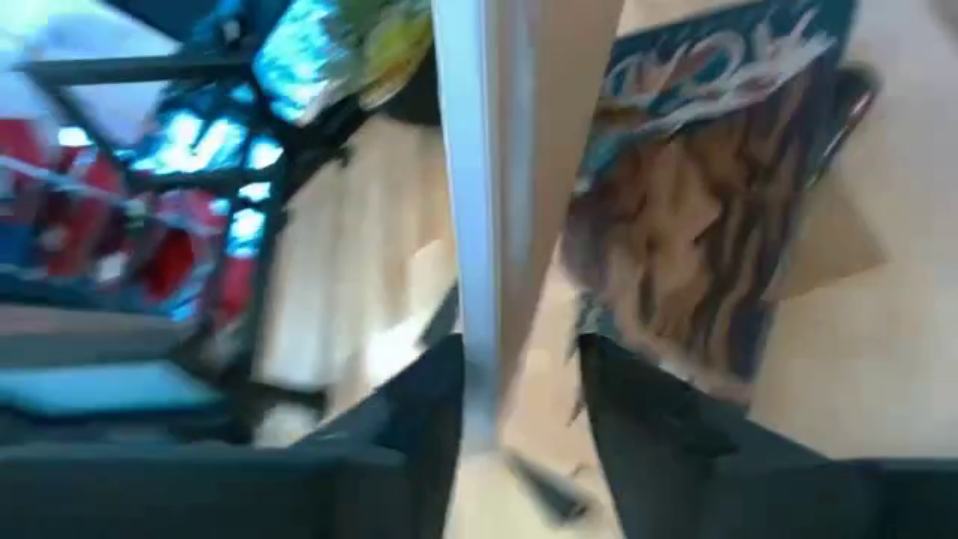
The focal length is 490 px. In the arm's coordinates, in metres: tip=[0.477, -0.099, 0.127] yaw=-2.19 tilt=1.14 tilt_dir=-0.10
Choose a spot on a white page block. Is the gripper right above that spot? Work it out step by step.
White page block: pixel (479, 270)
Spot straight below the gripper: (719, 432)
Error right in the picture ≈ 0.013 m, after correcting for the viewing angle (in raw pixels, the point is left of the landing spot)
Error up in the picture ≈ 0.006 m
Picture right, in the arm's axes = (cos(yaw), sin(yaw)) = (cos(-2.19), sin(-2.19)) = (-0.580, -0.814)
Picture up, in the arm's axes = (-sin(yaw), cos(yaw)) = (0.814, -0.580)
Move = error right × picture right + error up × picture up = 0.013 × (-0.580, -0.814) + 0.006 × (0.814, -0.580) = (-0.003, -0.014) m
New position = tip + move = (0.477, -0.099) + (-0.003, -0.014) = (0.474, -0.113) m
Distance to move = √((-0.003)² + (-0.014)²) = 0.014 m
Lined up (within 0.02 m)? 0.014 < 0.02, so yes
